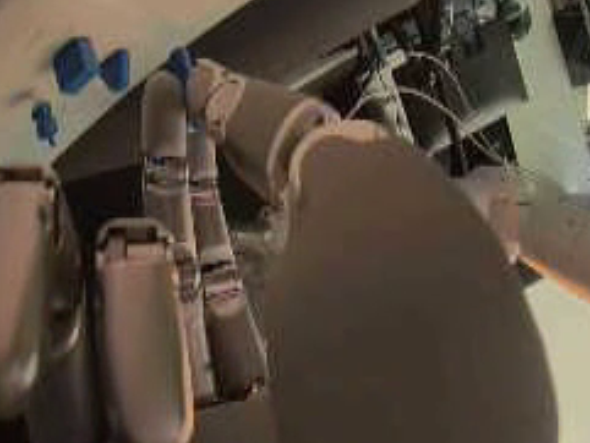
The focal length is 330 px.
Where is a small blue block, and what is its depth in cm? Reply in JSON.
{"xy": [74, 64], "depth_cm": 14.6}
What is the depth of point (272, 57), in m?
0.42
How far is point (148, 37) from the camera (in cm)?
19.9
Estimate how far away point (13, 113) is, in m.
0.17
